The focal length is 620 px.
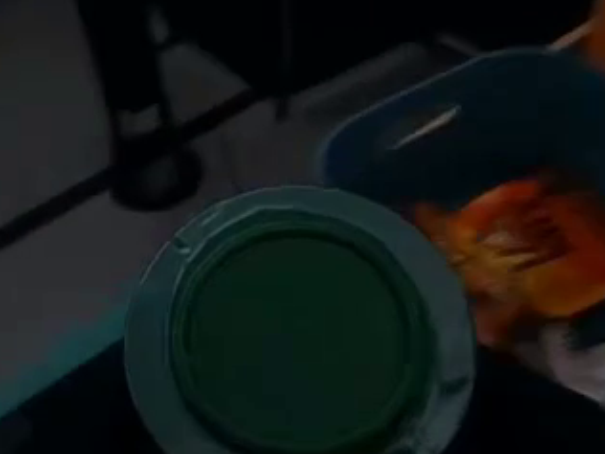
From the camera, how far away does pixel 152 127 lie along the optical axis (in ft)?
5.04

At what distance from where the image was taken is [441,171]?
31.2 centimetres

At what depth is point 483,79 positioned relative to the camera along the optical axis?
310mm

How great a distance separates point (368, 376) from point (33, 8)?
2.51m

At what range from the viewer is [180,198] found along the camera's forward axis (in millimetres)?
1543

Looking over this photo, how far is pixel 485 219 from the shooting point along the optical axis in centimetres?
28.1

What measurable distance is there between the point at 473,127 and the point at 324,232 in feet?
0.82

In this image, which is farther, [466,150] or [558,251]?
[466,150]

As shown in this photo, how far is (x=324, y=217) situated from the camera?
8.5 centimetres

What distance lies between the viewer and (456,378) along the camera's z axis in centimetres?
7.9

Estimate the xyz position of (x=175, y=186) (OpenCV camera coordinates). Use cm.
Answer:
(-32.2, -10.1, 154.1)

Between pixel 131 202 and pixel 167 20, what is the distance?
2.898ft

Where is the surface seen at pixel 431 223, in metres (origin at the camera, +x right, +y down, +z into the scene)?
(0.055, -0.001, 0.275)

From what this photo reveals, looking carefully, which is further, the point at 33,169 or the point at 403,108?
the point at 33,169

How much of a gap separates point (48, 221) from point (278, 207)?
1.55 metres

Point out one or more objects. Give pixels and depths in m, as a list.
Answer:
- small green-lidded spice jar (299, 349): 0.078 m

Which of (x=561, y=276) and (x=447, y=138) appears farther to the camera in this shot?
(x=447, y=138)

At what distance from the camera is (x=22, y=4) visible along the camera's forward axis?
2249 millimetres
